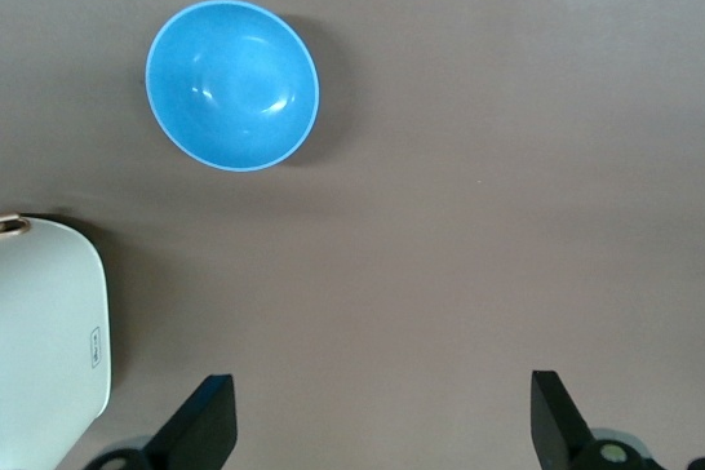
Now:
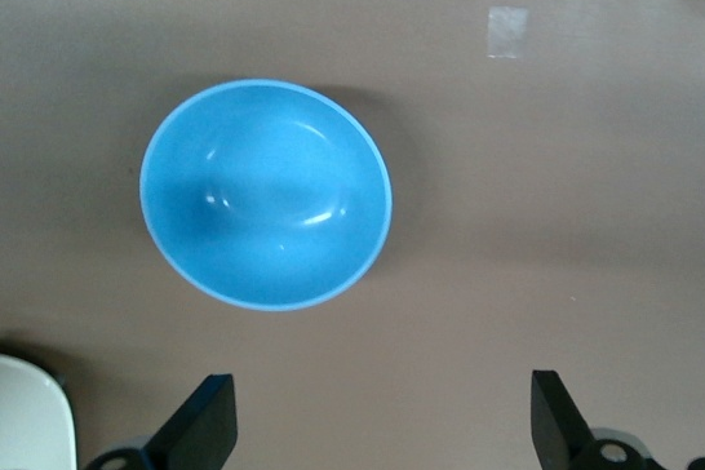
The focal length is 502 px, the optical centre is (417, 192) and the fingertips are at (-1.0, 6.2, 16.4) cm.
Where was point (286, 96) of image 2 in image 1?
[248, 16]
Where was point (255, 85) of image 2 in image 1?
[226, 4]
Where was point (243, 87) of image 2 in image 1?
[217, 4]
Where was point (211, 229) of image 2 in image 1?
[197, 113]
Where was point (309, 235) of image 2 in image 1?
[264, 120]
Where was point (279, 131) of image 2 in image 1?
[245, 43]
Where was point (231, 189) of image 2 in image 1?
[212, 85]
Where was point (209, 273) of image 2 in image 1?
[195, 142]
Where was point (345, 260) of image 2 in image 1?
[290, 134]
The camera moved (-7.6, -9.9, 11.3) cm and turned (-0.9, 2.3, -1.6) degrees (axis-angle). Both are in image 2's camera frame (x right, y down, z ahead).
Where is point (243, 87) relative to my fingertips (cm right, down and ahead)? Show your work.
Match in image 1: (217, 4)
Lens distortion: small
With the camera's turn undone = (217, 4) rotated by (0.9, -2.3, 1.6) degrees = (198, -14)
Disparity in y = -14 - 87 = -101 px
Pixels from centre = -14 - 192 = -206 px
Depth = (focal length * move down - pixels from centre * move ahead) / disparity = (502 * (-9.9) - (-206) * 11.3) / (-101) = (-4969.8 - (-2327.8)) / (-101) = -2642 / (-101) = 26.2 cm
Right of the camera = (x - centre x) * depth / focal length = (243 - 417) * 26.2 / 502 = -9.1 cm
Down from the camera = (y - centre y) * depth / focal length = (87 - 192) * 26.2 / 502 = -5.5 cm
Offset = (right, down, depth) - fingertips = (-9.1, -5.5, 26.2) - (-1.0, 6.2, 16.4) = (-8.1, -11.7, 9.8) cm
Would the fingertips close on that exact spot? no
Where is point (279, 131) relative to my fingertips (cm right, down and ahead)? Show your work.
Match in image 1: (245, 43)
Lens distortion: small
With the camera's turn undone = (245, 43) rotated by (0.9, -2.3, 1.6) degrees = (226, 27)
Disparity in y = 27 - 131 = -104 px
Pixels from centre = 27 - 192 = -165 px
Depth = (focal length * move down - pixels from centre * move ahead) / disparity = (502 * (-9.9) - (-165) * 11.3) / (-104) = (-4969.8 - (-1864.5)) / (-104) = -3105.3 / (-104) = 29.9 cm
Right of the camera = (x - centre x) * depth / focal length = (279 - 417) * 29.9 / 502 = -8.2 cm
Down from the camera = (y - centre y) * depth / focal length = (131 - 192) * 29.9 / 502 = -3.6 cm
Offset = (right, down, depth) - fingertips = (-8.2, -3.6, 29.9) - (-1.0, 6.2, 16.4) = (-7.2, -9.8, 13.5) cm
Would the fingertips close on that exact spot? no
